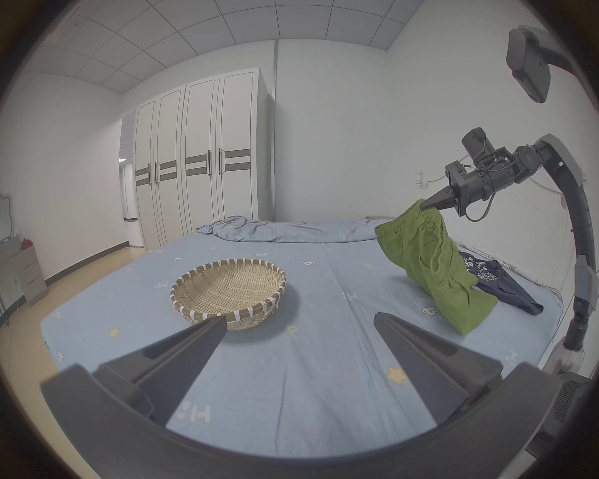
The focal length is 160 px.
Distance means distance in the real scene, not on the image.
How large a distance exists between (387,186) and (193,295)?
7.081 ft

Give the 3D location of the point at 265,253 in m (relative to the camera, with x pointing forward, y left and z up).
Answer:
(0.743, 0.163, -0.062)

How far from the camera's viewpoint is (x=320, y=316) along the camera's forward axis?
0.356m

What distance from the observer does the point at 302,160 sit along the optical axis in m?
1.749

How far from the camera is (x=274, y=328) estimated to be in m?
0.319

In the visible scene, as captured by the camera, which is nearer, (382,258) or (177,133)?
(382,258)

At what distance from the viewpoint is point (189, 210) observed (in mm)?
1391

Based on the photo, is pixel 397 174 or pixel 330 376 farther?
pixel 397 174

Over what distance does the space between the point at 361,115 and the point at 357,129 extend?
0.642 ft

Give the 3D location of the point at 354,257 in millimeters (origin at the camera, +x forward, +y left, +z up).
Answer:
(702, -243, -76)

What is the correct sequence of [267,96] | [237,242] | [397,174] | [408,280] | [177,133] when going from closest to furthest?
[408,280] → [237,242] → [177,133] → [267,96] → [397,174]

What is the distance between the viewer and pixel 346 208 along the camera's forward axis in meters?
1.902

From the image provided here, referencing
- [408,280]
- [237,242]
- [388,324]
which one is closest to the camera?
[388,324]

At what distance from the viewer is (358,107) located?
5.036 feet

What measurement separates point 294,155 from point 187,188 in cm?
119.3

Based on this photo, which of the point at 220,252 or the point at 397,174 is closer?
the point at 220,252

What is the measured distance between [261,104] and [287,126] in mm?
434

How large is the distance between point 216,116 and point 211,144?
270mm

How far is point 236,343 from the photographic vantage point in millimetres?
271

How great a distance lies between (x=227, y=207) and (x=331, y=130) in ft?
4.724

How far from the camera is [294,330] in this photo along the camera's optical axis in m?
0.318

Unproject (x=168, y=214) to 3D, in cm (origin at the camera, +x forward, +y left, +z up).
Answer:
(140.0, 139.5, 26.8)

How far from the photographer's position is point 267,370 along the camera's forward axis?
0.224 meters
